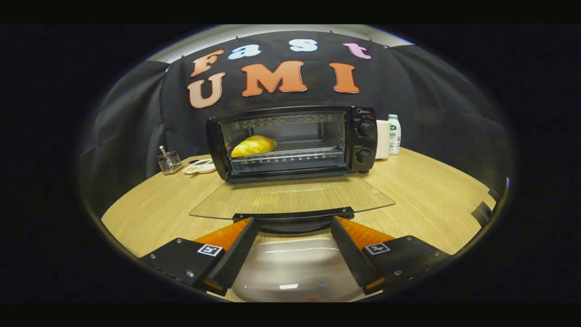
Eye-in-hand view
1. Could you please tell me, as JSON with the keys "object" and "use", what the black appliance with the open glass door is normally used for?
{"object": "toaster oven", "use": "toasting, baking or heating food"}
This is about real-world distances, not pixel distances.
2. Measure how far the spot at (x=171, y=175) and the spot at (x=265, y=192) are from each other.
464 mm.
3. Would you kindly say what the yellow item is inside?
The yellow item is inside the toaster oven.
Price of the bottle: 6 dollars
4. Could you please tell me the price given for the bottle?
The price given for the bottle is 6 dollars.
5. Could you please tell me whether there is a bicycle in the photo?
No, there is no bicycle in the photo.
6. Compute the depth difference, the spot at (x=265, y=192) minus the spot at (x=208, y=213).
75 mm.
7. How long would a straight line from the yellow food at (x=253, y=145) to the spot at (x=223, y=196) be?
144 mm.
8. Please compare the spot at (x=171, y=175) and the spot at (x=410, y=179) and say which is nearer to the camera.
The spot at (x=410, y=179).
